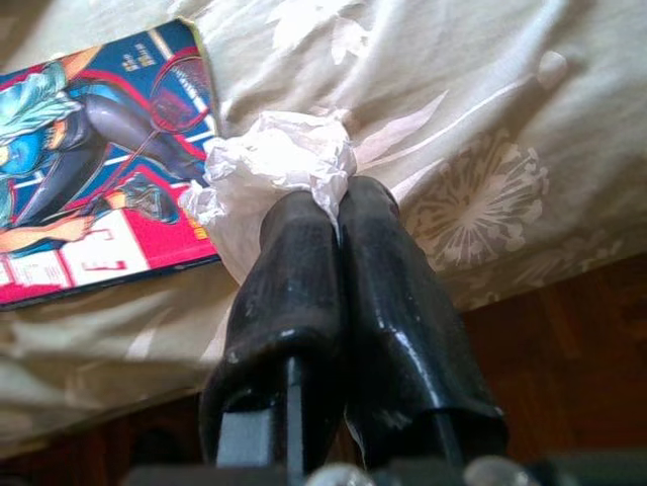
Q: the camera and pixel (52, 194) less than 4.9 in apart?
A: No.
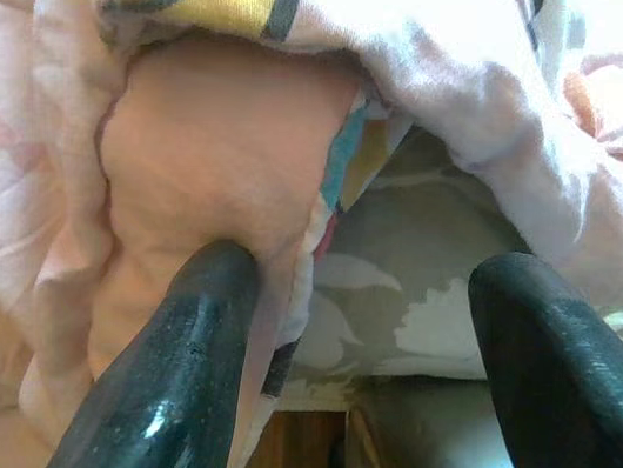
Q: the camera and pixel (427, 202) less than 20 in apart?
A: Yes.
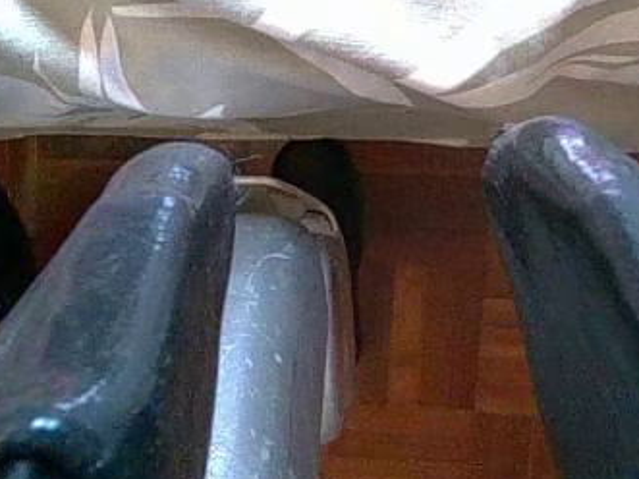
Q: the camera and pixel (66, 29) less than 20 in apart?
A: Yes.
